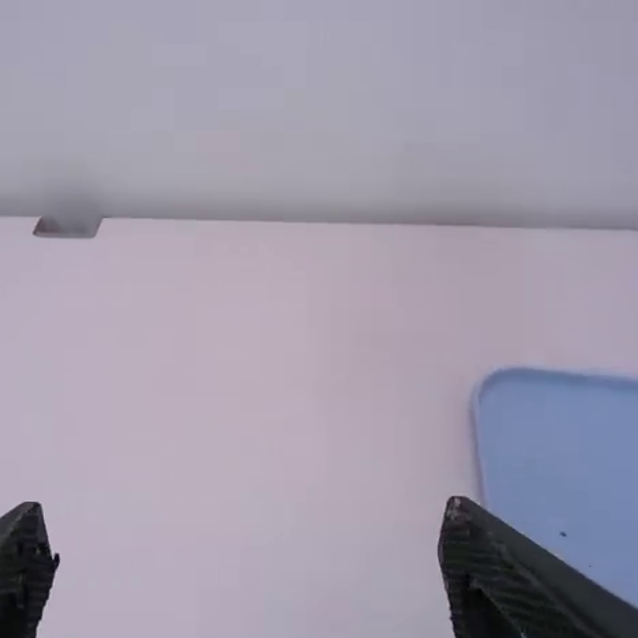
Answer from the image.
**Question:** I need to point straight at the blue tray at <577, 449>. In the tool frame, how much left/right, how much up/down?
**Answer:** 22.1cm right / 15.0cm down

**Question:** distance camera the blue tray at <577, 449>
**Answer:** 35.2cm

